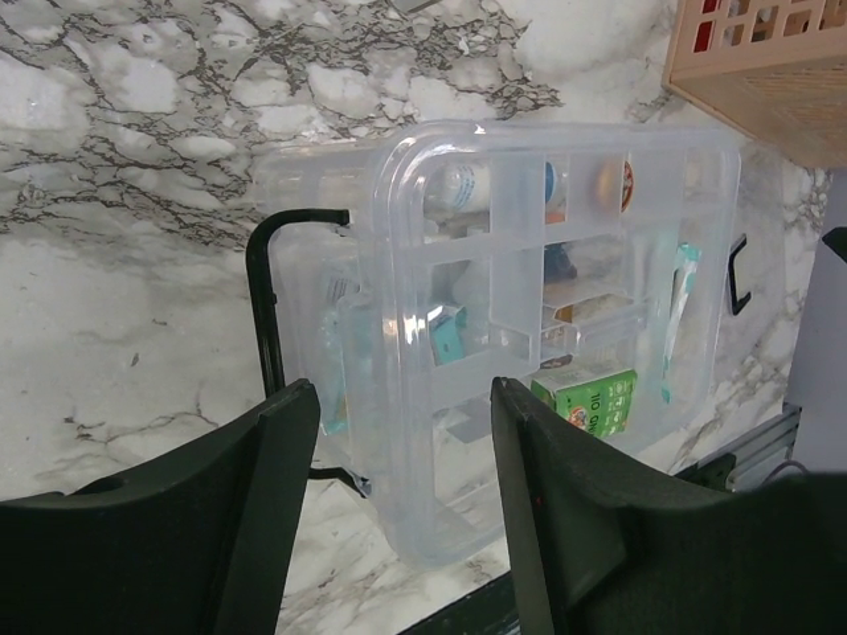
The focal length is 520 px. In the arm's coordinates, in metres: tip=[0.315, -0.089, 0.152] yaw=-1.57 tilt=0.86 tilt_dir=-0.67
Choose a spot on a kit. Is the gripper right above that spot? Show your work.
Kit: at (530, 304)
Where the gripper would land: (358, 365)
Gap right in the picture ≈ 0.063 m
Gap up in the picture ≈ 0.015 m
Picture right, in the arm's axes = (cos(yaw), sin(yaw)) = (cos(-1.57), sin(-1.57)) = (0.001, -1.000)
Picture up, in the arm's axes = (-sin(yaw), cos(yaw)) = (1.000, 0.001)
Move = gap right × picture right + gap up × picture up = 0.063 × (0.001, -1.000) + 0.015 × (1.000, 0.001) = (0.015, -0.063) m
Target = tip + move = (0.315, -0.089) + (0.015, -0.063) = (0.330, -0.152) m
Length of the move = √(0.015² + (-0.063)²) = 0.065 m
Lined up (within 0.02 m)? 0.065 ≥ 0.02, so no
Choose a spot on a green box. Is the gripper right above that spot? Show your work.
Green box: at (590, 398)
Where the gripper would land: (358, 365)
Gap right in the picture ≈ 0.109 m
Gap up in the picture ≈ -0.034 m
Picture right, in the arm's axes = (cos(yaw), sin(yaw)) = (cos(-1.57), sin(-1.57)) = (0.001, -1.000)
Picture up, in the arm's axes = (-sin(yaw), cos(yaw)) = (1.000, 0.001)
Move = gap right × picture right + gap up × picture up = 0.109 × (0.001, -1.000) + (-0.034) × (1.000, 0.001) = (-0.034, -0.109) m
Target = tip + move = (0.315, -0.089) + (-0.034, -0.109) = (0.281, -0.198) m
Length of the move = √((-0.034)² + (-0.109)²) = 0.114 m
Lined up (within 0.02 m)? 0.114 ≥ 0.02, so no
